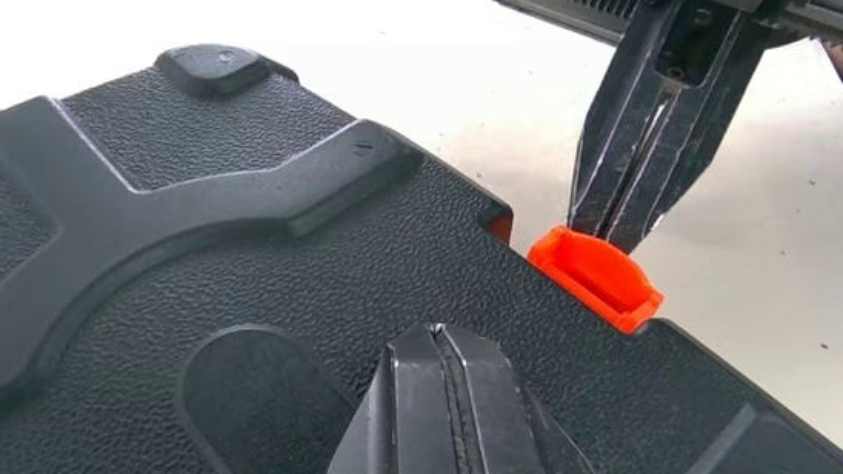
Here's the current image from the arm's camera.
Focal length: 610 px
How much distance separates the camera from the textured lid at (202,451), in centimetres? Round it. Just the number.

10

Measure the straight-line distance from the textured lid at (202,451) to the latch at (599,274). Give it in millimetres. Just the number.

85

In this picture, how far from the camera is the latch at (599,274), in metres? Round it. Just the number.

0.13

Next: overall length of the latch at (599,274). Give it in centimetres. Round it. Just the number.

3

